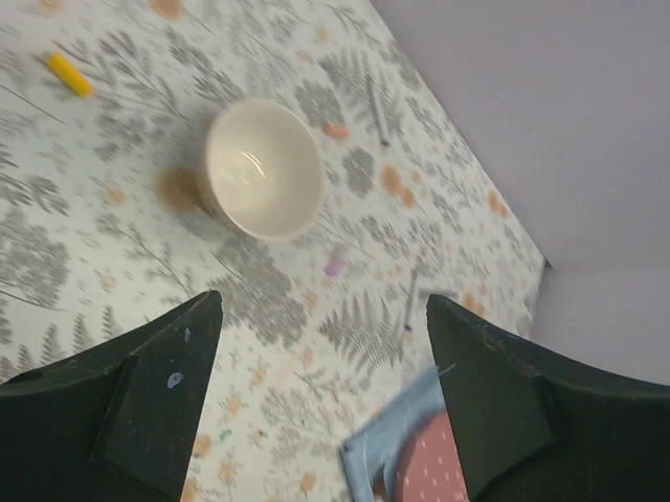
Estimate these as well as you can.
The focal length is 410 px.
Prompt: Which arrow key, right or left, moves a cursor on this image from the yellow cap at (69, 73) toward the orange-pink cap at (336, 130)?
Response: Right.

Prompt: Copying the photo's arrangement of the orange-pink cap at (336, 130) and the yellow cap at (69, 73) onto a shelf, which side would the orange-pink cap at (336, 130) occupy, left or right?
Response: Right.

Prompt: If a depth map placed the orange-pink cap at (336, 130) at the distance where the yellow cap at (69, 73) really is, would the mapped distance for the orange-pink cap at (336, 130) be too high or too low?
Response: Too low.

